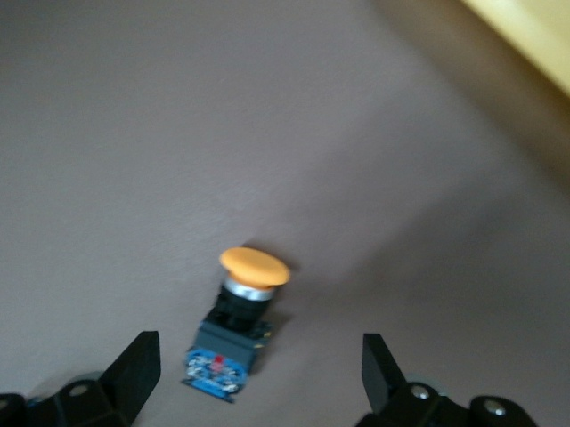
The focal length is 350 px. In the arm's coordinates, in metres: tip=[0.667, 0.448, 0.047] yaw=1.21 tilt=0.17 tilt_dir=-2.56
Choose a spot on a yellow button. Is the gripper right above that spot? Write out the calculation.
Yellow button: at (252, 267)
Spot straight below the gripper: (280, 309)
Gap right in the picture ~ -0.010 m
Gap up in the picture ~ 0.032 m
Picture right, in the arm's axes = (cos(yaw), sin(yaw)) = (cos(1.21), sin(1.21)) = (0.353, 0.936)
Picture up, in the arm's axes = (-sin(yaw), cos(yaw)) = (-0.936, 0.353)
Move = gap right * picture right + gap up * picture up = -0.010 * (0.353, 0.936) + 0.032 * (-0.936, 0.353) = (-0.033, 0.002) m
New position = tip + move = (0.667, 0.448) + (-0.033, 0.002) = (0.634, 0.450) m
Length of the move = sqrt((-0.033)**2 + 0.002**2) = 0.033 m
Lined up (within 0.02 m)? 0.033 >= 0.02, so no
